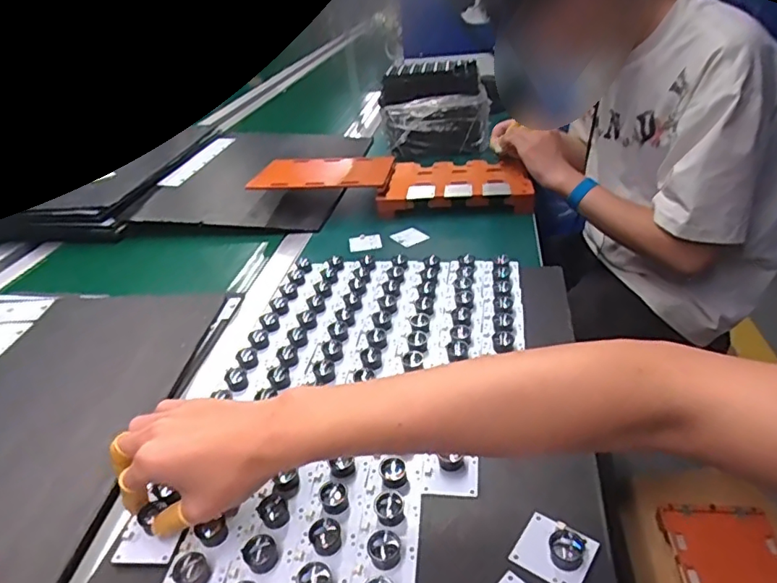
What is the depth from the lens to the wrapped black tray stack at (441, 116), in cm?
109.7
